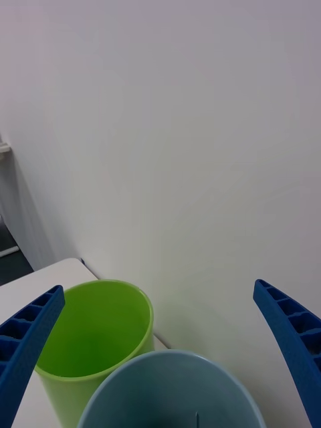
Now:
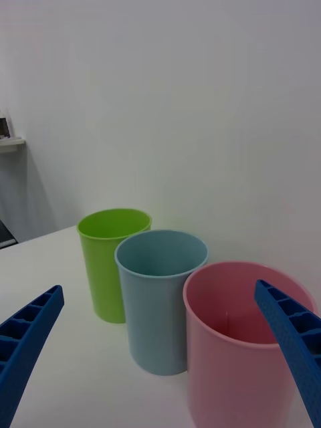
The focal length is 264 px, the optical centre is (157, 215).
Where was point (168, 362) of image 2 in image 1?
out of view
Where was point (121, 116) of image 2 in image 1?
[109, 131]
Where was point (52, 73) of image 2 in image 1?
[25, 67]
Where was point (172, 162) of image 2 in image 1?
[186, 211]
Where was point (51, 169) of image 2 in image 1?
[38, 185]
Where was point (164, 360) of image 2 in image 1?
out of view
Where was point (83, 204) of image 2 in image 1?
[75, 233]
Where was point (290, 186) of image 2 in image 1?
out of view
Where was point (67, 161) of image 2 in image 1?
[53, 180]
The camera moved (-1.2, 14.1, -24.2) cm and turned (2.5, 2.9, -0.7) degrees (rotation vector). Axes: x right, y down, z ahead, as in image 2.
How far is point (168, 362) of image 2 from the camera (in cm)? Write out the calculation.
In image 1: out of view, so can't triangulate
Estimated depth: about 46.4 cm
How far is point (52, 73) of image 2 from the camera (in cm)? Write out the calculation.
In image 1: (25, 67)
Lens distortion: too large to triangulate
Estimated depth: about 96.2 cm
